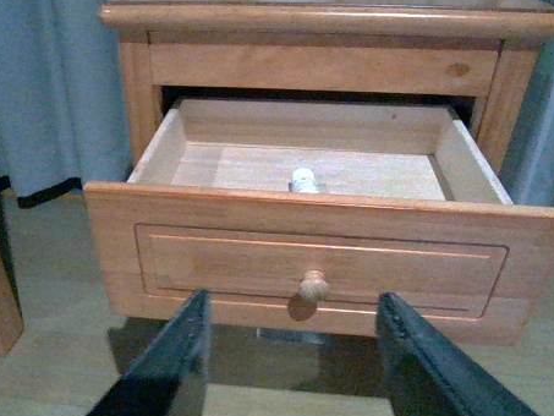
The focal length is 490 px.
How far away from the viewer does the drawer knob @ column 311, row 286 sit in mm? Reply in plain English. Around 372 mm.
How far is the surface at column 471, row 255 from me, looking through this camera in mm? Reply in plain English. The camera is 363 mm from the surface at column 471, row 255.
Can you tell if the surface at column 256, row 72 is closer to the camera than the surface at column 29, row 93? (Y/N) Y
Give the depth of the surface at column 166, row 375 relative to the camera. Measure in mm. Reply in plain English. Its depth is about 73 mm.
